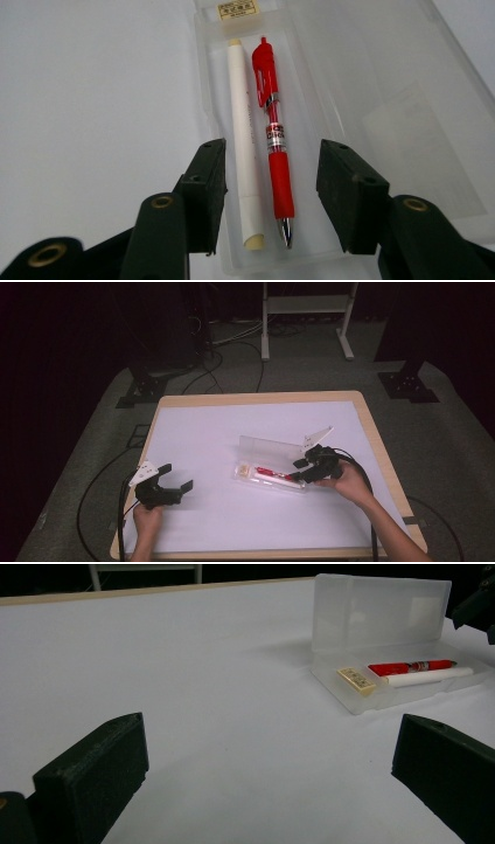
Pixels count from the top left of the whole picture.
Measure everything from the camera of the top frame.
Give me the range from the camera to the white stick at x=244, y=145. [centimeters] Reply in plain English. From the viewpoint of this photo, the white stick at x=244, y=145 is 16.3 centimeters away.
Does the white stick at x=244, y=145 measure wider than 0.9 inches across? nope
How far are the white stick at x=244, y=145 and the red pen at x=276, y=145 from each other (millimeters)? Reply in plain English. Straight-line distance, the white stick at x=244, y=145 to the red pen at x=276, y=145: 20 millimeters.
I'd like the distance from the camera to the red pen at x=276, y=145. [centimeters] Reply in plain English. The red pen at x=276, y=145 is at a depth of 15.6 centimeters.
